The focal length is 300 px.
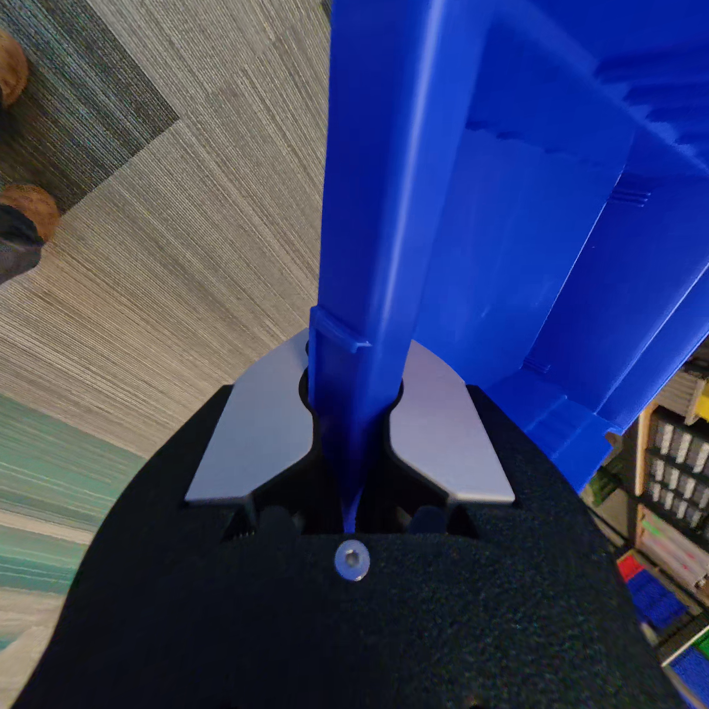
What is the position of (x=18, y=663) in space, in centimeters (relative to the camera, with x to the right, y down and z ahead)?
(-153.4, 141.0, 135.7)

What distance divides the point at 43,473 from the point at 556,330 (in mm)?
1520

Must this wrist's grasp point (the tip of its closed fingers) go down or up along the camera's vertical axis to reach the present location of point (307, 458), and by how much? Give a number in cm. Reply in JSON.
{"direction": "down", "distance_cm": 3.5}

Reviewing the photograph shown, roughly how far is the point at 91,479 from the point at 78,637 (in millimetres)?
1463

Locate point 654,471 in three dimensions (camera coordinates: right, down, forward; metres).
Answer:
(1.274, 0.495, 1.265)

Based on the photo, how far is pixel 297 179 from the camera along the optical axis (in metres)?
0.917

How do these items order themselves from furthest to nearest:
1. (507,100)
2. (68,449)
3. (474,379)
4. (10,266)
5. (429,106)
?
(68,449), (10,266), (474,379), (507,100), (429,106)

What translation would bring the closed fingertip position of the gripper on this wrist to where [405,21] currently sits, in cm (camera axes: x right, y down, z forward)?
(0.9, -4.1, -9.8)

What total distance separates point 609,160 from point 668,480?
5.493ft

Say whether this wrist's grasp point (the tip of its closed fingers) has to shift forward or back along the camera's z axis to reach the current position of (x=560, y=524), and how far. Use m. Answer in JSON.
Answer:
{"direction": "back", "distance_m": 0.085}

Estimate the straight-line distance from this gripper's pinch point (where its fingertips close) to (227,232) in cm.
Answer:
93.0

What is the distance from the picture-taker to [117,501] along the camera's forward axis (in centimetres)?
6.1

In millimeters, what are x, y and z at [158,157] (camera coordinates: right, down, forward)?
(-510, -513, 774)

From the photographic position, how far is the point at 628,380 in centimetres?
25.9

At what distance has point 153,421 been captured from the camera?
1.089m

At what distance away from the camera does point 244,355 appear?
3.641 feet

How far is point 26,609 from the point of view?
1244 mm

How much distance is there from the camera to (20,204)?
0.624 m

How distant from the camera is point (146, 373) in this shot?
100.1cm

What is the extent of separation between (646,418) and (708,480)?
11.50 inches

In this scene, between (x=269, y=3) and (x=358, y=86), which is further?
(x=269, y=3)

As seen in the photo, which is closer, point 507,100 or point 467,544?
point 467,544

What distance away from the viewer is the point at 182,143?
30.67 inches

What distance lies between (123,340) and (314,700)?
3.781 feet

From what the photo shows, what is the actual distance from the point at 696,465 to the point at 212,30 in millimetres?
1933

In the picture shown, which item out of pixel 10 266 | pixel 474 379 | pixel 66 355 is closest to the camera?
pixel 474 379

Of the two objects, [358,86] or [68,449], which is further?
[68,449]
